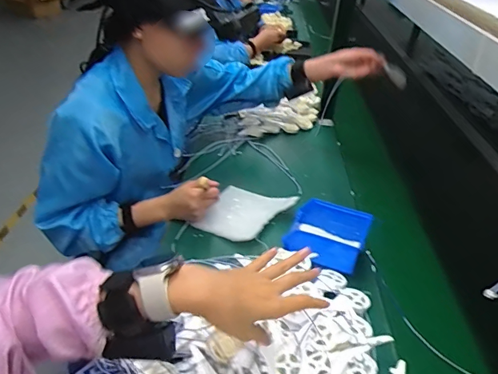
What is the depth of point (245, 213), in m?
0.839
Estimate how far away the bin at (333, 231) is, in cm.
76.4
